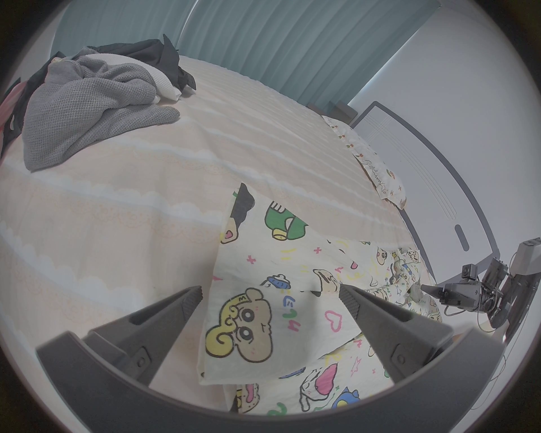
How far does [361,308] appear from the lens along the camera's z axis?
6.2 centimetres

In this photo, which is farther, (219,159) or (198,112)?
(198,112)

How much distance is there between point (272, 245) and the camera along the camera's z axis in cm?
13.6

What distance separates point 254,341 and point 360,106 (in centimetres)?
176.6

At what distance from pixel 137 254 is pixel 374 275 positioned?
0.310m

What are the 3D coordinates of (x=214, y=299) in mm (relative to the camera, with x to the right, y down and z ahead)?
(-36, 55, 85)

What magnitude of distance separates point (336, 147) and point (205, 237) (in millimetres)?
682

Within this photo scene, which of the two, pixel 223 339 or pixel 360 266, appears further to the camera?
pixel 360 266

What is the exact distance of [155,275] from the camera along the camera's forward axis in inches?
3.22

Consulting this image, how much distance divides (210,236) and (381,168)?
0.790 metres

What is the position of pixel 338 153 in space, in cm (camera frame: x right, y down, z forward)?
(28.3, -25.9, 53.9)

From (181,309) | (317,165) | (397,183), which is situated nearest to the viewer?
(181,309)

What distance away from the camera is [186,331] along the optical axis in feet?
0.240

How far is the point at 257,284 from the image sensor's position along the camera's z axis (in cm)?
10.5

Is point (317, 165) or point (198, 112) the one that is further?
point (317, 165)

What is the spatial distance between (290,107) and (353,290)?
832 mm

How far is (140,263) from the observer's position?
80mm

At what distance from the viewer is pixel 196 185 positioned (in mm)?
136

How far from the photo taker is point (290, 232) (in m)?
0.154

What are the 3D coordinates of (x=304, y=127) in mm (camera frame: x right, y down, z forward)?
(133, -341, 499)

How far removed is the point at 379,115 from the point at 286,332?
5.040 feet

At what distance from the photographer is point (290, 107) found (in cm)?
64.8

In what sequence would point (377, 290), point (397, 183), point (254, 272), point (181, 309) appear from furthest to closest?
point (397, 183)
point (377, 290)
point (254, 272)
point (181, 309)
